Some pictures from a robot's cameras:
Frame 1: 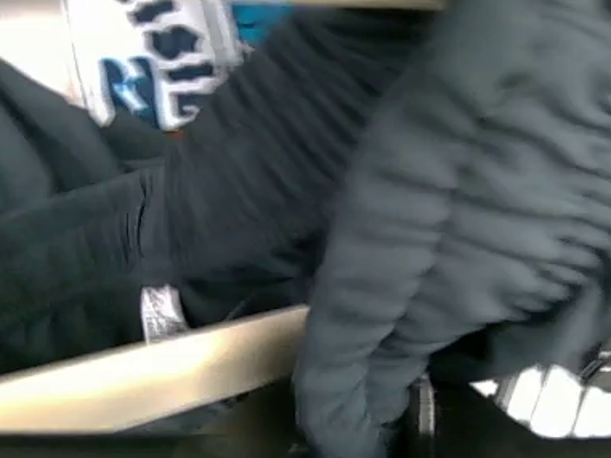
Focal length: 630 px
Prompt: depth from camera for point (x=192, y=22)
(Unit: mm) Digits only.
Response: 335

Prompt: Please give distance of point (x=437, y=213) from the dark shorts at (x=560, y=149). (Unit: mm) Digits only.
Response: 16

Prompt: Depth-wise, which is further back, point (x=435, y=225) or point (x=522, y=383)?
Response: point (x=522, y=383)

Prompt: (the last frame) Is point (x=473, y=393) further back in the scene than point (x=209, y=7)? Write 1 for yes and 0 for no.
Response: 0

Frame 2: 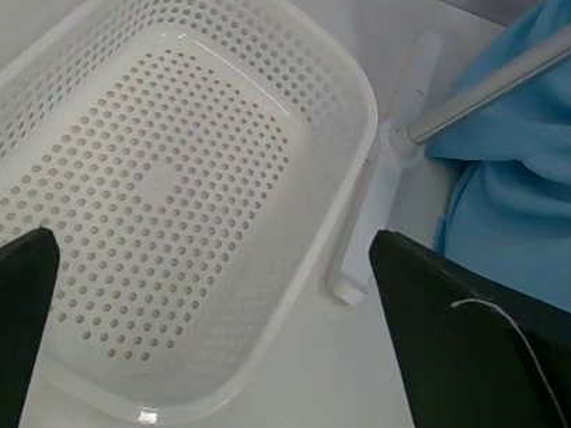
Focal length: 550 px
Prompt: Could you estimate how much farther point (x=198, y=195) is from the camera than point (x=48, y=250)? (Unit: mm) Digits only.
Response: 319

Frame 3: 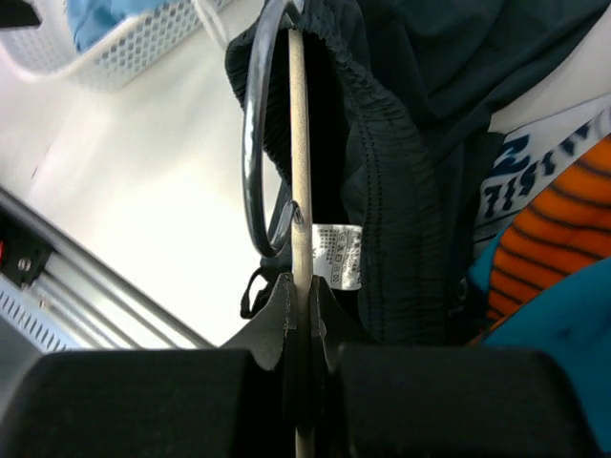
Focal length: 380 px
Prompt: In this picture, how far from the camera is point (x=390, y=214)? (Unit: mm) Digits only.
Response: 176

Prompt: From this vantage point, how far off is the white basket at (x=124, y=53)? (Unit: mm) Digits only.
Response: 398

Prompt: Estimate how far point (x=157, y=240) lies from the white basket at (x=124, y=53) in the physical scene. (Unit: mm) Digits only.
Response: 207

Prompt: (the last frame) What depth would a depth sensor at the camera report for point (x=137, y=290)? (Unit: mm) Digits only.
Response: 432

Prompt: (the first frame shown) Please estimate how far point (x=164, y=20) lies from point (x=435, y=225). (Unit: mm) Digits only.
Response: 302

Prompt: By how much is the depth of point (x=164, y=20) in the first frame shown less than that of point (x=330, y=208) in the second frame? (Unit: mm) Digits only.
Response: 72

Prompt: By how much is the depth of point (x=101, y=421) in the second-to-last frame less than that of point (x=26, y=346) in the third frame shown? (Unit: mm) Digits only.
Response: 105

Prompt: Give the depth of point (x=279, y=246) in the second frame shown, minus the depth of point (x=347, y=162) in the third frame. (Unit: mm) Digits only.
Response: 244

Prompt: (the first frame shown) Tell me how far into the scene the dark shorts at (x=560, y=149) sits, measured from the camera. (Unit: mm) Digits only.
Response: 69

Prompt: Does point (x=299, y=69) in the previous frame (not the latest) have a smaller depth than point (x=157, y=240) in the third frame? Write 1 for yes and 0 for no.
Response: 0

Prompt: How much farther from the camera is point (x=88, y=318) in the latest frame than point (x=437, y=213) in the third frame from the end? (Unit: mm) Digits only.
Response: 376

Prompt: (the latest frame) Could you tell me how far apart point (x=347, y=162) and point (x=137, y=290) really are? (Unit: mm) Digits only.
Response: 343

